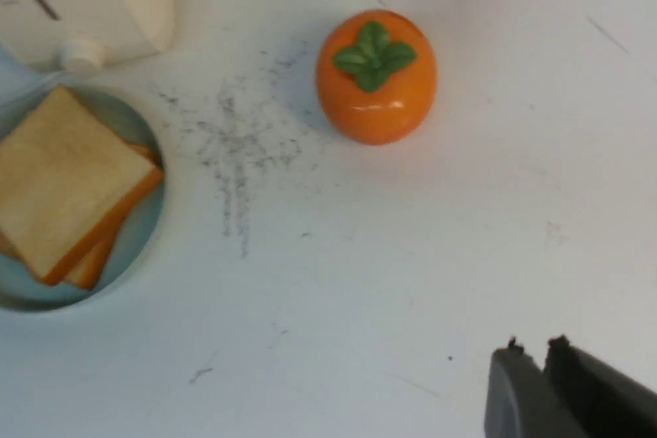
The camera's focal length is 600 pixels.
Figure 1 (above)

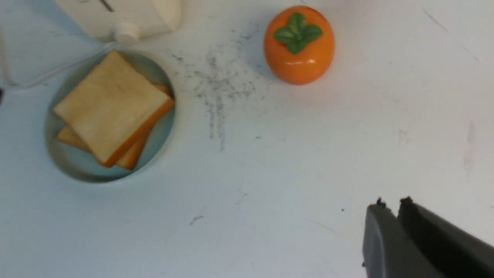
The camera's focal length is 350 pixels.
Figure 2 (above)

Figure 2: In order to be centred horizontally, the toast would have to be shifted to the right.
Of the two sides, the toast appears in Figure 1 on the left.
